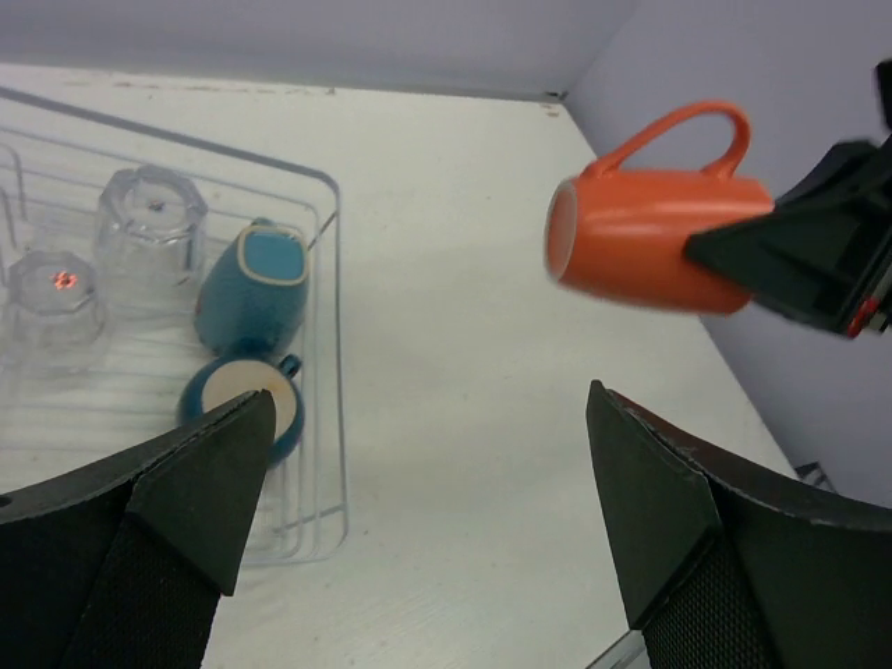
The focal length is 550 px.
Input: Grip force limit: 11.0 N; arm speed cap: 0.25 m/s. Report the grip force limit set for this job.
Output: The grip force limit is 11.0 N.
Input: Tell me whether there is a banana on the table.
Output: No, there is no banana on the table.
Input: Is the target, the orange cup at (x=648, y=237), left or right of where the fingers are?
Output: right
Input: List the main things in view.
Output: Wire rack, mugs, clear glasses, table, grippers
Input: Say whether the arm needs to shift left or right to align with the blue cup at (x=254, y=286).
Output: left
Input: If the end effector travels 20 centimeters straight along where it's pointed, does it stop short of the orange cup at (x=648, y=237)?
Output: No.
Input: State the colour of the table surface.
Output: The table surface is white.
